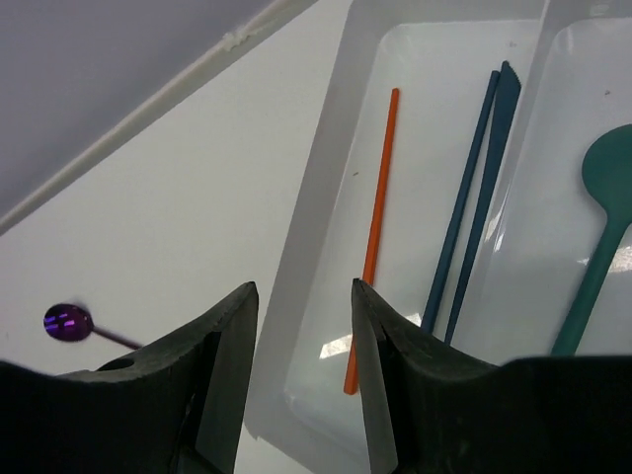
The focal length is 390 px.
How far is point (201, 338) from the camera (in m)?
0.091
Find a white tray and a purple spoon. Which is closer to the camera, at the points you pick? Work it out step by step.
White tray: pixel (437, 49), depth ≈ 23.2 cm
Purple spoon: pixel (69, 323), depth ≈ 38.4 cm
Depths: 23.2 < 38.4
Closer to the camera: white tray
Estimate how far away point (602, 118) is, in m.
0.183
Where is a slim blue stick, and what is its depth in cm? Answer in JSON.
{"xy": [429, 320], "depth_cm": 21.5}
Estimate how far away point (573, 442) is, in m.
0.030
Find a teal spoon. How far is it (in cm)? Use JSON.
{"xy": [606, 168], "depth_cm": 17.5}
